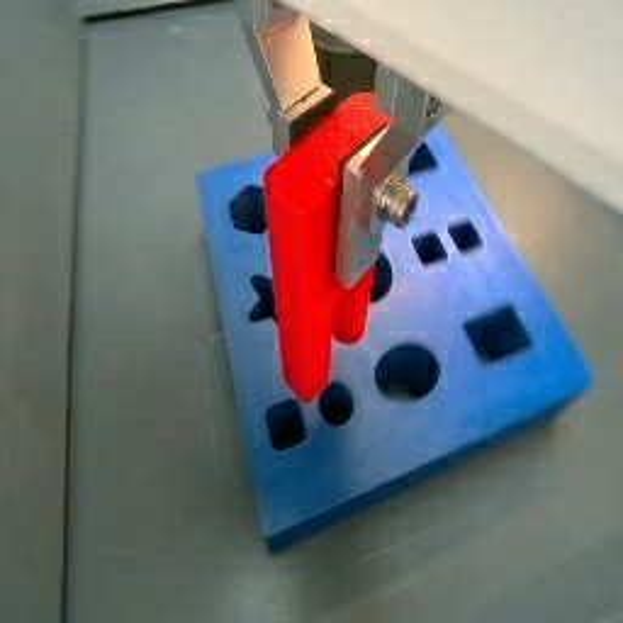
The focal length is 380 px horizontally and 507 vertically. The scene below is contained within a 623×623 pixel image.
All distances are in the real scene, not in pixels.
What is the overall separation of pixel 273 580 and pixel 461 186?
0.274 meters

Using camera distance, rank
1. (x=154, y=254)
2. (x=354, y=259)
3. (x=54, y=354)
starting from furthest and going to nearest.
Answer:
(x=154, y=254) → (x=54, y=354) → (x=354, y=259)

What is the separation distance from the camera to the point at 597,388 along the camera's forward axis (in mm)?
304

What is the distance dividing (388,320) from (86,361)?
0.784 feet

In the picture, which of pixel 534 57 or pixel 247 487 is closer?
pixel 534 57

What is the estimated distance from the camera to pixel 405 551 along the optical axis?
252 mm

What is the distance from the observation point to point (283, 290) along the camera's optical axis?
14.7 cm

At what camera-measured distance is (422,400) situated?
0.801 feet

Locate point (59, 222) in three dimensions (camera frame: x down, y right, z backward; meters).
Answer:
(-0.063, -0.225, -0.347)

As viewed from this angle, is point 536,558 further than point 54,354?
No

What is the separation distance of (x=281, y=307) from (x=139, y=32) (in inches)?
19.61

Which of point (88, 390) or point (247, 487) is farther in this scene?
point (88, 390)

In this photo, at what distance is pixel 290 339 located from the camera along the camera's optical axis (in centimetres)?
16.4

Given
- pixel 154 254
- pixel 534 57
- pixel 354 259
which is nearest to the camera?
pixel 534 57

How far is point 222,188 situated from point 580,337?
1.046 feet

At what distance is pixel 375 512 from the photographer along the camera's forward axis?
262 mm

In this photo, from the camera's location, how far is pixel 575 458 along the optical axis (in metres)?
0.280

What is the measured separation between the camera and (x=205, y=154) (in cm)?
40.8

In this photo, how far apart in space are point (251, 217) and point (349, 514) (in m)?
0.203

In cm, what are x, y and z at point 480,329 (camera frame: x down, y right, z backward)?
(0.9, 13.5, -29.0)

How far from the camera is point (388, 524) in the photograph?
259 millimetres

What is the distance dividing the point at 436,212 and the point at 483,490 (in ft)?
0.536

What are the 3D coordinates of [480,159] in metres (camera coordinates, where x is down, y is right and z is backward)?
(-0.127, 0.193, -0.414)
